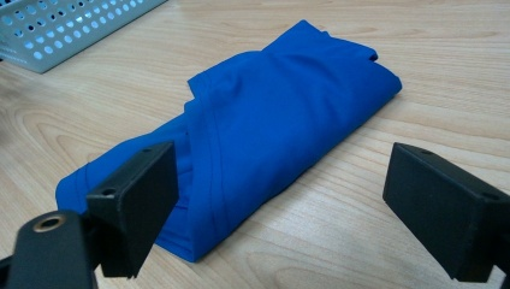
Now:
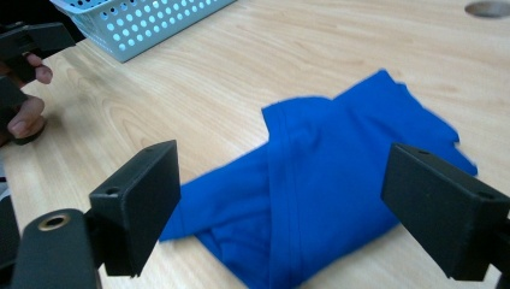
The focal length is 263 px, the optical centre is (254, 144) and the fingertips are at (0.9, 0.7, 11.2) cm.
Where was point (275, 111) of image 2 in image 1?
[201, 77]
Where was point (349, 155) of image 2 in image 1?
[276, 93]
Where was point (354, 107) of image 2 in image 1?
[281, 53]
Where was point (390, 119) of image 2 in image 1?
[313, 56]
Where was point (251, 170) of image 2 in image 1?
[175, 132]
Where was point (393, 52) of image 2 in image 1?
[315, 12]
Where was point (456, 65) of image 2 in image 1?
[372, 11]
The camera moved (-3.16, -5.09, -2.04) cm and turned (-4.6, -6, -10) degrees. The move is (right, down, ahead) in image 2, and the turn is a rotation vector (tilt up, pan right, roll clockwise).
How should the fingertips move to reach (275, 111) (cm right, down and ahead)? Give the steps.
Same point in image 1: (201, 77)
Lens distortion: small
With the camera's turn undone = (201, 77) rotated by (4.6, 6, 10) degrees = (242, 49)
Disparity in y = 49 − 111 = -62 px
Pixels from centre = 49 − 144 = -95 px
Depth = (focal length × move down − pixels from centre × move ahead) ÷ disparity = (263 × (-5.09) − (-95) × (-2.04)) ÷ (-62) = (-1338.67 − 193.8) ÷ (-62) = -1532.47 ÷ (-62) = 24.7 cm
Right of the camera = (x − centre x) × depth ÷ focal length = (275 − 254) × 24.7 ÷ 263 = 2.0 cm
Down from the camera = (y − centre y) × depth ÷ focal length = (111 − 144) × 24.7 ÷ 263 = -3.1 cm
Offset = (right, down, depth) − fingertips = (2.0, -3.1, 24.7) − (0.9, 0.7, 11.2) = (1.1, -3.8, 13.5) cm
Between the fingers? no
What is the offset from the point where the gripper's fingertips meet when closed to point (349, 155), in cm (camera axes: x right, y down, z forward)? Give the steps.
Same point in image 1: (276, 93)
Lens distortion: small
With the camera's turn undone = (276, 93) rotated by (4.6, 6, 10) degrees = (315, 77)
Disparity in y = 77 − 155 = -78 px
Pixels from centre = 77 − 144 = -67 px
Depth = (focal length × move down − pixels from centre × move ahead) ÷ disparity = (263 × (-5.09) − (-67) × (-2.04)) ÷ (-78) = (-1338.67 − 136.68) ÷ (-78) = -1475.35 ÷ (-78) = 18.9 cm
Right of the camera = (x − centre x) × depth ÷ focal length = (349 − 254) × 18.9 ÷ 263 = 6.8 cm
Down from the camera = (y − centre y) × depth ÷ focal length = (155 − 144) × 18.9 ÷ 263 = 0.8 cm
Offset = (right, down, depth) − fingertips = (6.8, 0.8, 18.9) − (0.9, 0.7, 11.2) = (5.9, 0.1, 7.7) cm
Between the fingers? no
